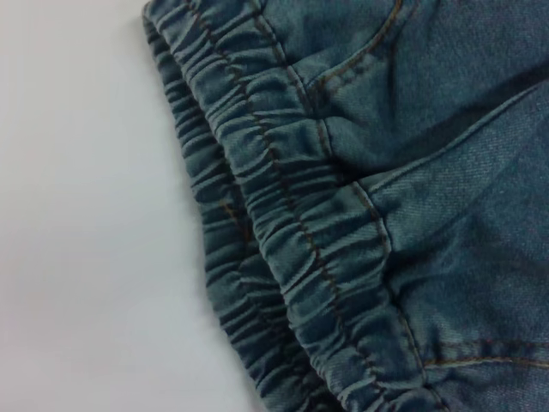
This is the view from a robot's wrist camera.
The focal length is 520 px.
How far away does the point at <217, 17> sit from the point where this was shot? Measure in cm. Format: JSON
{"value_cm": 22.6}

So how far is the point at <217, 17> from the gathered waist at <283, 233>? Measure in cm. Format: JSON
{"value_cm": 9.7}

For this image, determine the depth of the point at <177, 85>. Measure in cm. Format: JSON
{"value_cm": 23.5}

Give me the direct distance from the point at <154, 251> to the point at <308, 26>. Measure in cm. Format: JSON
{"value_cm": 11.9}

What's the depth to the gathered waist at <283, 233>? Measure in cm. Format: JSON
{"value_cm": 21.1}

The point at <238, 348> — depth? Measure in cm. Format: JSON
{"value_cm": 21.9}

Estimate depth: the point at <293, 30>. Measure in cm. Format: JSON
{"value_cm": 22.8}

